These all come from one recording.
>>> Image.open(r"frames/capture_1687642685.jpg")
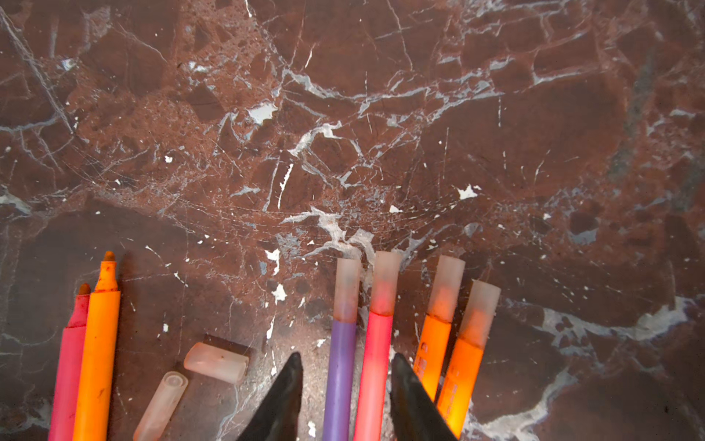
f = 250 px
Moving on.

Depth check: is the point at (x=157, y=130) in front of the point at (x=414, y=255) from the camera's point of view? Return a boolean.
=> false
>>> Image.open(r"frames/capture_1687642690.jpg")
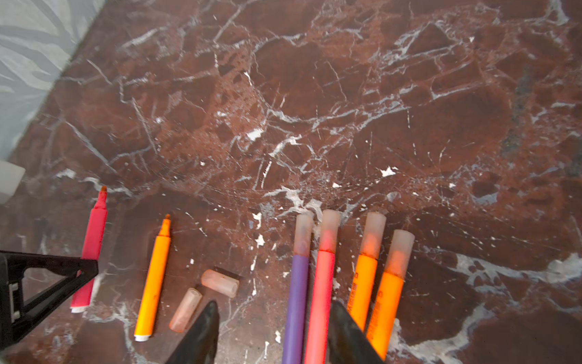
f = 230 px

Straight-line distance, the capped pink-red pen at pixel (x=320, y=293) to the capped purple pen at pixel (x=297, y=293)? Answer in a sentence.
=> The estimated distance from the capped purple pen at pixel (x=297, y=293) to the capped pink-red pen at pixel (x=320, y=293) is 0.020 m.
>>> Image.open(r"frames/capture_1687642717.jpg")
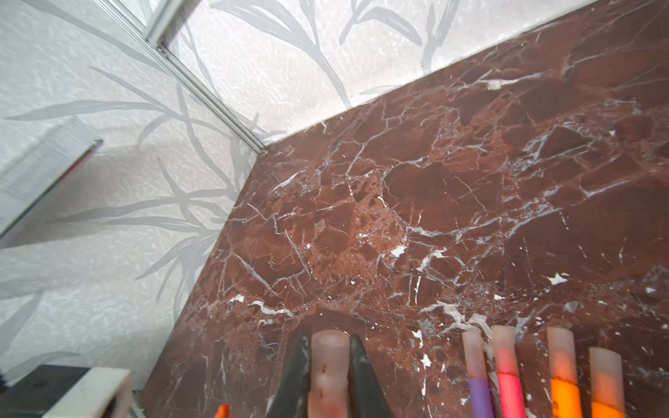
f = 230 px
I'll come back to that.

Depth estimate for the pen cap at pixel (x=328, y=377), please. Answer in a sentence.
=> The pen cap at pixel (x=328, y=377) has a depth from the camera of 0.071 m.
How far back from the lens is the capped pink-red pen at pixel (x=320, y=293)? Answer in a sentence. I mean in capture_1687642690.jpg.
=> The distance between the lens and the capped pink-red pen at pixel (x=320, y=293) is 0.199 m.
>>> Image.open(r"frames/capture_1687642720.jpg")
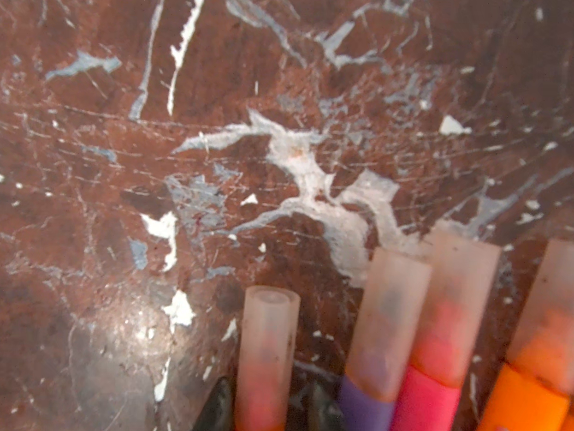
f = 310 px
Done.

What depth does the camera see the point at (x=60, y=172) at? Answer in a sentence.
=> The z-distance from the camera to the point at (x=60, y=172) is 0.088 m.
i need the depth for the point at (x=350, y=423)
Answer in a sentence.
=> Measured from the camera, the point at (x=350, y=423) is 0.087 m away.
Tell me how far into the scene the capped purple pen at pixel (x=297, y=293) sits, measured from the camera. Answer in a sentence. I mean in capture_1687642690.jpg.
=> Along the camera's viewing axis, the capped purple pen at pixel (x=297, y=293) is 0.204 m out.
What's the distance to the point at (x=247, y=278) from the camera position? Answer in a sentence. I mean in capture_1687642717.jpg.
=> As far as I can tell, the point at (x=247, y=278) is 0.500 m from the camera.
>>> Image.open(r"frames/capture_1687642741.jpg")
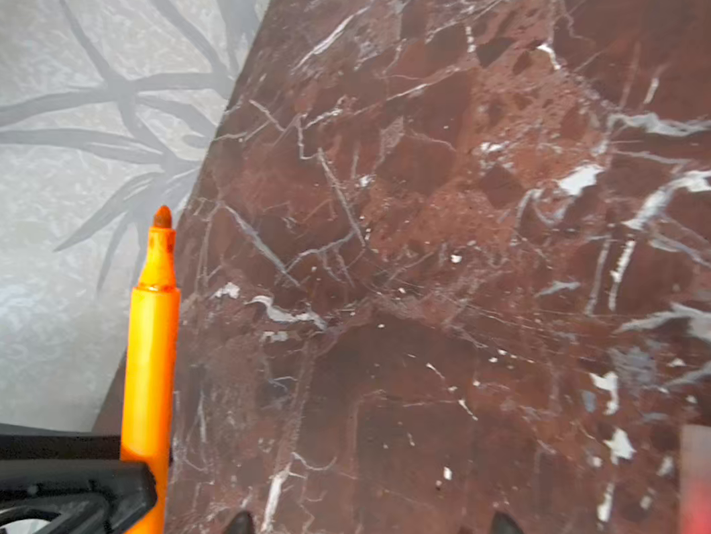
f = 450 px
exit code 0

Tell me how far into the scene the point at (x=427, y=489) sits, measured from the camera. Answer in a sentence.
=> The point at (x=427, y=489) lies at roughly 0.233 m from the camera.
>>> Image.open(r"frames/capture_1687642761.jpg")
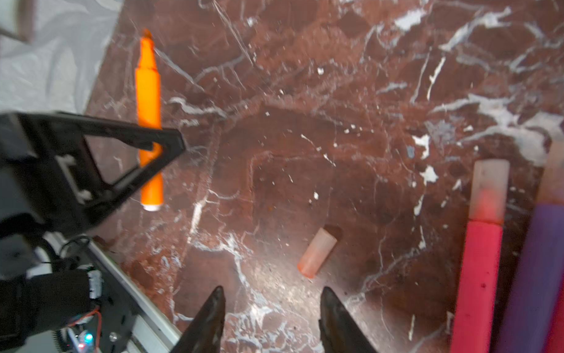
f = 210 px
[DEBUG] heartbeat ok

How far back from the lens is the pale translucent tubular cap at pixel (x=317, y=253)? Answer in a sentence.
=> Along the camera's viewing axis, the pale translucent tubular cap at pixel (x=317, y=253) is 0.165 m out.
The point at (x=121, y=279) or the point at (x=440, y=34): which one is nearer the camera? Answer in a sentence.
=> In the depth comparison of the point at (x=121, y=279) and the point at (x=440, y=34), the closer one is the point at (x=440, y=34).
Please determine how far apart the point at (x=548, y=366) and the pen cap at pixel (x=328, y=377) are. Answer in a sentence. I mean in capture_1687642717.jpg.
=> The point at (x=548, y=366) and the pen cap at pixel (x=328, y=377) sit about 0.231 m from each other.
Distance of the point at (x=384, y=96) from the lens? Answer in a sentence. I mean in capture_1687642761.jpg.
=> The camera's distance to the point at (x=384, y=96) comes out to 0.179 m.
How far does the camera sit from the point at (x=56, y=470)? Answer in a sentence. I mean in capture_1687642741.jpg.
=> Seen from the camera, the point at (x=56, y=470) lies at a depth of 0.142 m.
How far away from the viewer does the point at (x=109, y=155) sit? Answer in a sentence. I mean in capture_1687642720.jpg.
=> The camera sees the point at (x=109, y=155) at a depth of 0.088 m.
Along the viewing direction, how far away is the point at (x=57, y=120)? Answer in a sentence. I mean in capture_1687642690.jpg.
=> The range from the camera to the point at (x=57, y=120) is 0.421 m.
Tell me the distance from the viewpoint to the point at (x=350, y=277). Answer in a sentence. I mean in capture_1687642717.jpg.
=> The camera's distance to the point at (x=350, y=277) comes out to 0.350 m.
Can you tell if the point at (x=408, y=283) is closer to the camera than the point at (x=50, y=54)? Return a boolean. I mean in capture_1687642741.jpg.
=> true
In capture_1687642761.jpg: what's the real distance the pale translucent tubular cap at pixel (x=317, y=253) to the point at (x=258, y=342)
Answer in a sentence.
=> The actual distance between the pale translucent tubular cap at pixel (x=317, y=253) and the point at (x=258, y=342) is close to 0.095 m.
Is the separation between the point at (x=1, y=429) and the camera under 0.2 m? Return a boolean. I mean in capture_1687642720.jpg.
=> true
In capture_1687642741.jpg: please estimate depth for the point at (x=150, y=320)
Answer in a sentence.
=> In camera coordinates, the point at (x=150, y=320) has a depth of 0.148 m.
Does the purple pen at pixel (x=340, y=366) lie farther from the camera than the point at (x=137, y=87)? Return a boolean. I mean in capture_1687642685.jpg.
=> false
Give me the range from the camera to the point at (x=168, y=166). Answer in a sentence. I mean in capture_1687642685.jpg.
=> The distance between the lens and the point at (x=168, y=166) is 0.186 m.
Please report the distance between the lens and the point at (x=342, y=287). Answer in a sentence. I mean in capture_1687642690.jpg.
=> Looking through the camera, the point at (x=342, y=287) is about 0.208 m away.
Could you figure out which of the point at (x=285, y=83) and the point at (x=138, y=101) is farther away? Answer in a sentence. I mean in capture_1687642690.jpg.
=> Between the point at (x=285, y=83) and the point at (x=138, y=101), the object deeper in the scene is the point at (x=138, y=101).
